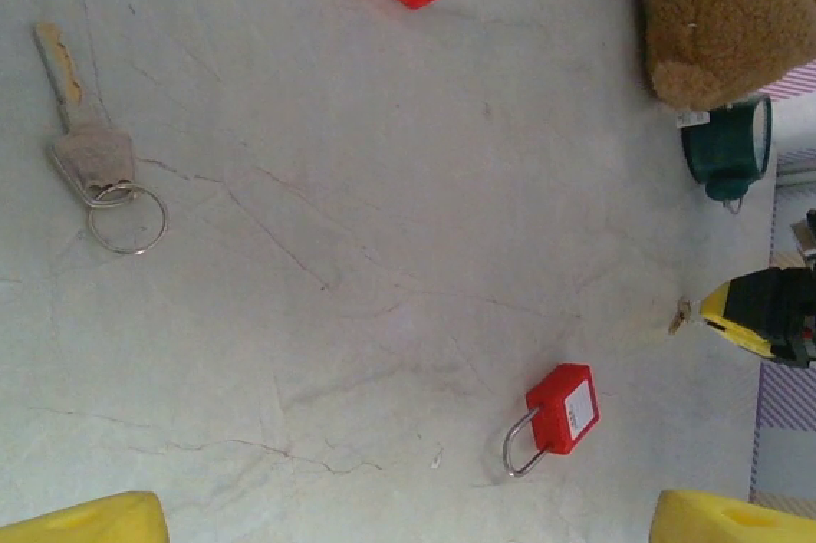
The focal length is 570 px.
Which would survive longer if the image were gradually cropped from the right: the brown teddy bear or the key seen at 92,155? the key
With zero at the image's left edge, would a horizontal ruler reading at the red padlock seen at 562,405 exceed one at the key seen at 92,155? yes
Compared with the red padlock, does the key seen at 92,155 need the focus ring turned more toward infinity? no
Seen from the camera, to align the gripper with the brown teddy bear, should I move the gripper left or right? right
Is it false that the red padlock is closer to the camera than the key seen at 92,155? yes
